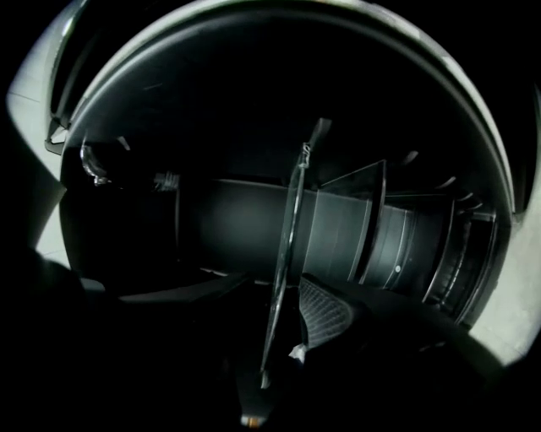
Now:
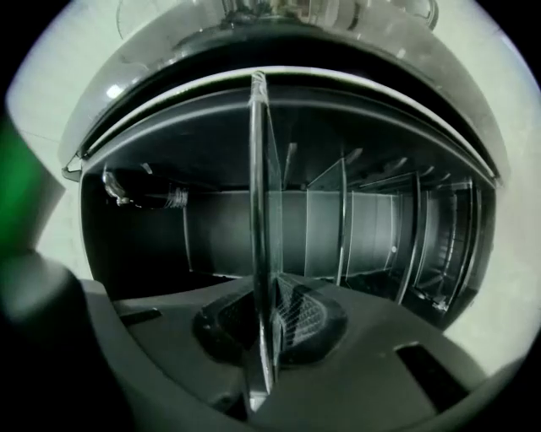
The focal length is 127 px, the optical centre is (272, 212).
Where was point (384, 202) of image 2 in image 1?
[397, 216]
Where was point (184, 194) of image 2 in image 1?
[175, 177]
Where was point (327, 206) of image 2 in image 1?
[336, 212]
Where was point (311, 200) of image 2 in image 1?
[320, 202]
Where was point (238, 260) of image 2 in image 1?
[230, 257]
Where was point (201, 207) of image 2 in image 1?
[196, 194]
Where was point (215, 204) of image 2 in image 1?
[210, 192]
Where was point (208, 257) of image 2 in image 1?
[197, 250]
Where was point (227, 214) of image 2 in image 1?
[223, 206]
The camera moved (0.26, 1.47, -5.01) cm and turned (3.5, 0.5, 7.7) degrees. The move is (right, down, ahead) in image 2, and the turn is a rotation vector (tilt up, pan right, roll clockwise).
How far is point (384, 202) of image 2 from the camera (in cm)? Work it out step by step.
In image 1: (397, 216)
Lens distortion: too large to triangulate
Depth by eye ~ 36.0 cm
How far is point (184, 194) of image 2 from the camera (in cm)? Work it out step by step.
In image 1: (175, 177)
Lens distortion: too large to triangulate
Depth by eye ~ 29.3 cm
